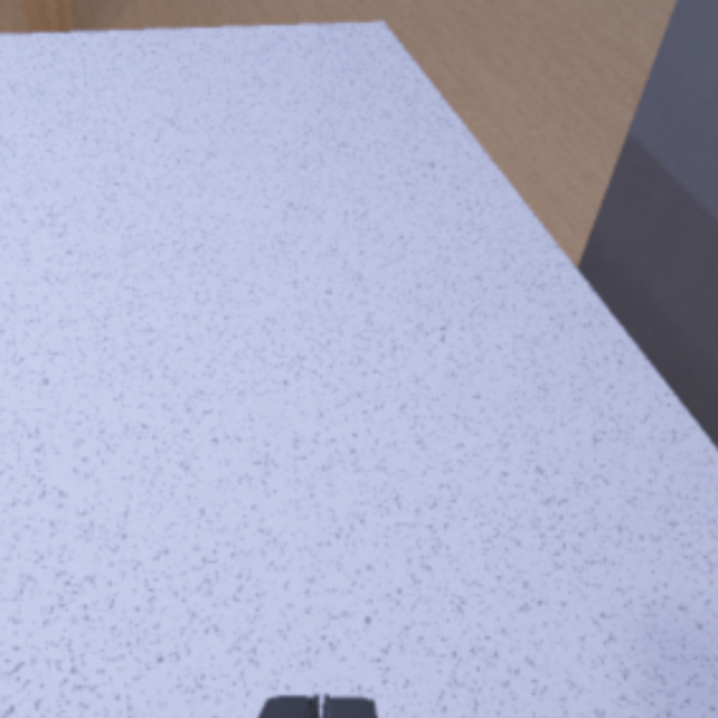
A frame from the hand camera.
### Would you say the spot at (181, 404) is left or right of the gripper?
From what I can see, left.

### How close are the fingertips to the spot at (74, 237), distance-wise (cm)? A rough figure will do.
33 cm away.

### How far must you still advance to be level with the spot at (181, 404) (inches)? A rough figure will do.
About 8 in along the axis.

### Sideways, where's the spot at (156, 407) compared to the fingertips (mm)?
It's 88 mm to the left.

